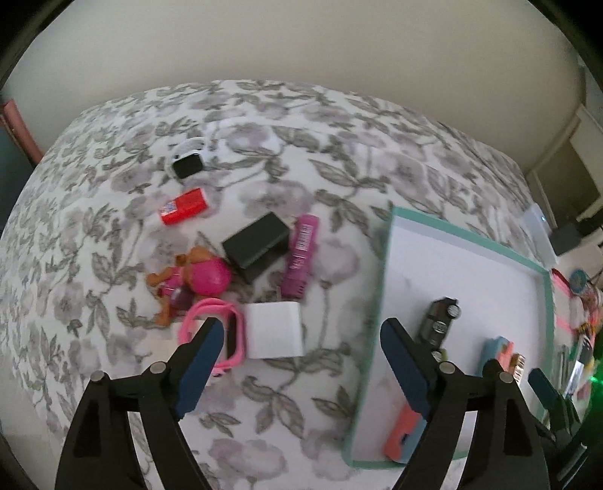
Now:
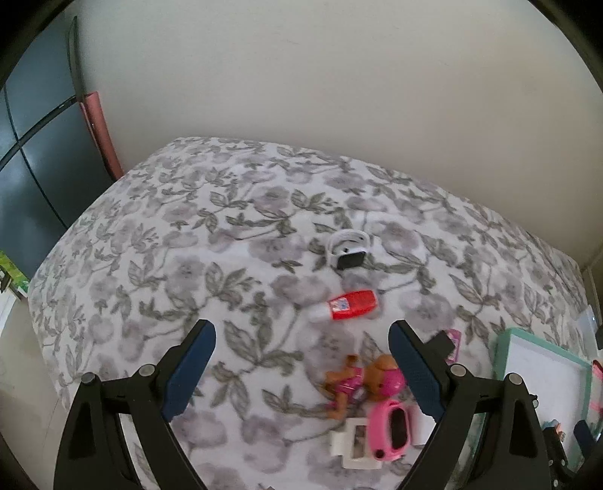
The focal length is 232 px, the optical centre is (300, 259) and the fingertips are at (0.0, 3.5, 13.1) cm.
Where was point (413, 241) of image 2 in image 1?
[262, 133]
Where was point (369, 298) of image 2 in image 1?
[196, 196]
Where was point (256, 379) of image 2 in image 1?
[111, 298]
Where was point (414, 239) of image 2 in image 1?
[264, 132]
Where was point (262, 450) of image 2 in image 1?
[122, 370]
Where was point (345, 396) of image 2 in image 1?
[167, 298]
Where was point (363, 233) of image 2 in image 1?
[204, 138]
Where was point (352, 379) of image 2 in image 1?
[170, 279]
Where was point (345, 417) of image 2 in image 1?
[169, 322]
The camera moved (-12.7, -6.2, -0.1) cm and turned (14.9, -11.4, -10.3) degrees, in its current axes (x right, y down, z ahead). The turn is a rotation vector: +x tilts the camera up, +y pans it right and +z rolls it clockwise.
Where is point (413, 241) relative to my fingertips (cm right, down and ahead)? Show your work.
In image 1: (262, 133)
Lens distortion: too large to triangulate
Estimated depth ≈ 29.8 cm
Right of the camera ≈ 15.8 cm
Down from the camera ≈ -2.5 cm
From the fingertips = (right, down, depth) - fingertips = (15.8, -2.5, 29.8) - (0.0, 3.5, 13.1) = (15.8, -6.0, 16.7) cm
Between the fingers? no
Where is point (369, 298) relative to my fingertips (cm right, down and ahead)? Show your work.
In image 1: (196, 196)
Lens distortion: too large to triangulate
Estimated depth ≈ 24.3 cm
Right of the camera ≈ 7.5 cm
Down from the camera ≈ 4.3 cm
From the fingertips = (right, down, depth) - fingertips = (7.5, 4.3, 24.3) - (0.0, 3.5, 13.1) = (7.5, 0.8, 11.2) cm
Between the fingers? no
